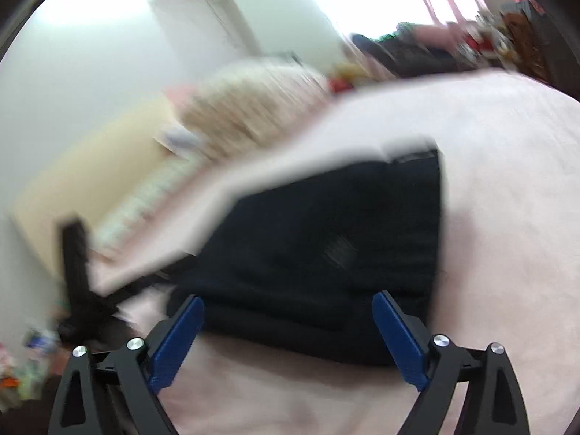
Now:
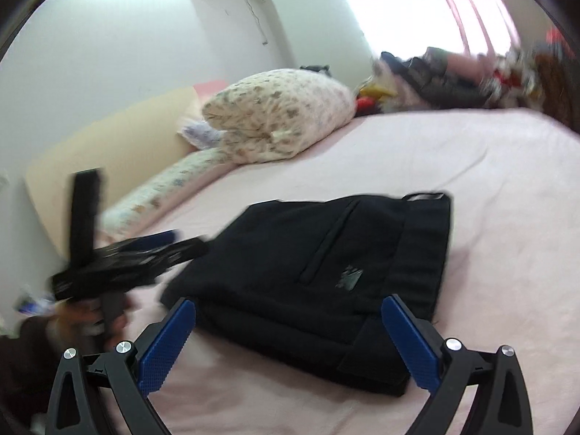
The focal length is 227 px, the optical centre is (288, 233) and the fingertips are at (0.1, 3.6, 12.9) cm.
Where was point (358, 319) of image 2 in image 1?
[354, 300]
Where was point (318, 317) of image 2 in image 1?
[314, 301]
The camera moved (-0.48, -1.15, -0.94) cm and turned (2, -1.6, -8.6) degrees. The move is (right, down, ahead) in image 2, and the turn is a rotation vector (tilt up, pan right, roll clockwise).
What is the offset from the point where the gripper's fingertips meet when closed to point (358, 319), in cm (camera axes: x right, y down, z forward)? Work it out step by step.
Same point in image 1: (354, 300)
Lens distortion: small
Corrected for the turn = (354, 300) rotated by (-2, 1.6, 8.6) degrees = (350, 319)
Shift in x = 350 - 358 = -8 px, too small to triangulate
Estimated depth: about 15.0 cm
Right of the camera: about 5.0 cm
Down from the camera: about 6.2 cm
Offset = (right, down, depth) - fingertips = (5.0, 6.2, 15.0) - (0.1, 3.6, 12.9) = (4.9, 2.6, 2.1) cm
Would the fingertips close on that exact spot? no
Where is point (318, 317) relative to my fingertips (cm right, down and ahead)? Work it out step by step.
Same point in image 1: (314, 301)
Lens distortion: small
Corrected for the turn = (314, 301) rotated by (-2, 1.6, 8.6) degrees = (310, 314)
Shift in x = 310 - 318 = -8 px, too small to triangulate
Estimated depth: about 16.3 cm
Right of the camera: about 2.2 cm
Down from the camera: about 6.4 cm
Offset = (right, down, depth) - fingertips = (2.2, 6.4, 16.3) - (0.1, 3.6, 12.9) = (2.1, 2.8, 3.4) cm
Would the fingertips close on that exact spot? no
